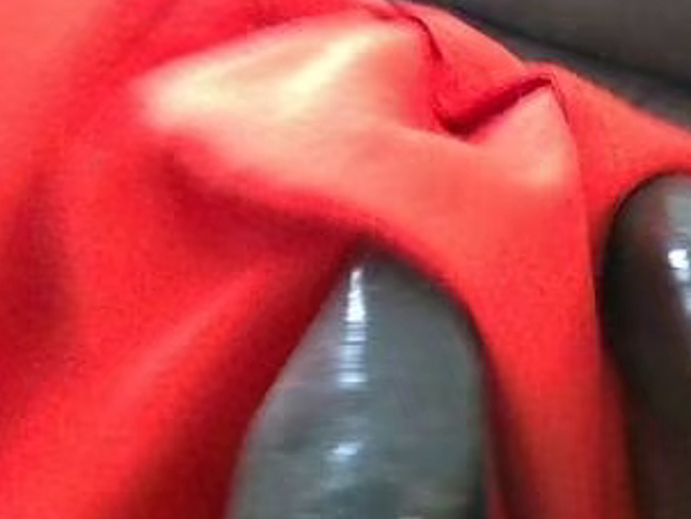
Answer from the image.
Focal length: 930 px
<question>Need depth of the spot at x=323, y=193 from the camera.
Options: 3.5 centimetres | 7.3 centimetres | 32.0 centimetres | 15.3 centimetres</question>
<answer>7.3 centimetres</answer>
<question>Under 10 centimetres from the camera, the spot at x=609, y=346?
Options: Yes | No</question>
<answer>Yes</answer>
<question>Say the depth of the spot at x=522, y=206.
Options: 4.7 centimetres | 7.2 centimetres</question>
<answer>7.2 centimetres</answer>
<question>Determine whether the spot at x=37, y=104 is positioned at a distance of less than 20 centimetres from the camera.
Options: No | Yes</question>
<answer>Yes</answer>
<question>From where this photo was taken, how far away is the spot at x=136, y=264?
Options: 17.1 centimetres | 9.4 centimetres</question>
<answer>9.4 centimetres</answer>
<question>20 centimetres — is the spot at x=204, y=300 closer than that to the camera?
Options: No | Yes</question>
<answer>Yes</answer>
